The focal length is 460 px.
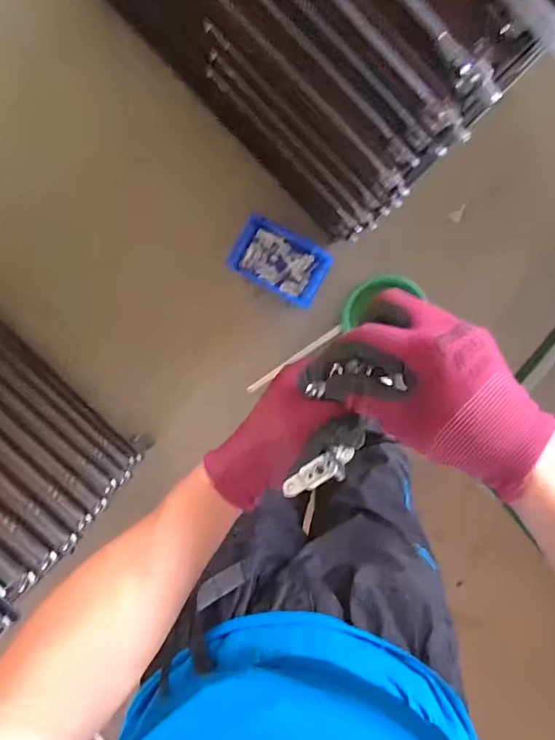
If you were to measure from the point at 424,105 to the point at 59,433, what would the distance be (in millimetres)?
1025

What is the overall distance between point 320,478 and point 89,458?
2.862 feet

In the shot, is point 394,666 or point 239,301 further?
point 239,301

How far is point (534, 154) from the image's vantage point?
175.8 cm

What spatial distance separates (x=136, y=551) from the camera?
347mm

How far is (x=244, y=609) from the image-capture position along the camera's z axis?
53.1 cm

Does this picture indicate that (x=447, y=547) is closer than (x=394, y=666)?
No

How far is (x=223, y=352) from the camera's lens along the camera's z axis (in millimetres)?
1402

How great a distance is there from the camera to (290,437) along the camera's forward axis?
36.1 cm

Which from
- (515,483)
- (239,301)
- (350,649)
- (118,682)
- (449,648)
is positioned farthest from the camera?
(239,301)

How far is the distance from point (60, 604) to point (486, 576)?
1383mm

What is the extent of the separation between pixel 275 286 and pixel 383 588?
93.3 cm

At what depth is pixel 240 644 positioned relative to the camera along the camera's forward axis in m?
0.450

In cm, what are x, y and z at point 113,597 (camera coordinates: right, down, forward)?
(-11.9, 16.6, 33.3)

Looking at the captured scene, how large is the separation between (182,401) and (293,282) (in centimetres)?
49.6

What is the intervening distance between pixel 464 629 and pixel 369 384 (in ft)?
4.662

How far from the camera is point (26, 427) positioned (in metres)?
1.037

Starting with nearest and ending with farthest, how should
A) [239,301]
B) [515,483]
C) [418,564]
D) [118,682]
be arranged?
[515,483] < [118,682] < [418,564] < [239,301]

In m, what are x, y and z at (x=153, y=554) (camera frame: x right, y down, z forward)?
(-0.094, 0.139, 0.345)

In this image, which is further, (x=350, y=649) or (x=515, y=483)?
(x=350, y=649)

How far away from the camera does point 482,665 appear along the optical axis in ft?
4.386

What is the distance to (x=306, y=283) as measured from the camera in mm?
1302

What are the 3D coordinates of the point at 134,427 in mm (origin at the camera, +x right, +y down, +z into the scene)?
(-451, 182, 1443)
